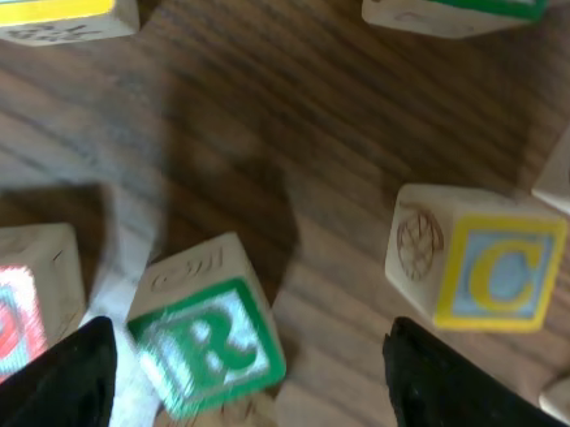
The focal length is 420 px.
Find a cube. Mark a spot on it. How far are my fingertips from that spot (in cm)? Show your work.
Where the fingertips would meet: at (243, 343), depth ≈ 9.5 cm
Cube: at (202, 330), depth ≈ 9.7 cm
Ahead = object depth - fingertip depth = 9.7 - 9.5 = 0.2 cm
Right of the fingertips ≈ -1.0 cm
Down from the fingertips ≈ -0.3 cm
Straight-line distance = √(ahead² + right² + down²) = √(0.2² + (-1.0)² + (-0.3)²) = 1.1 cm
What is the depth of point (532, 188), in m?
0.129
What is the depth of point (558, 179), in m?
0.122
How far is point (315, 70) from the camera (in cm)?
11.5
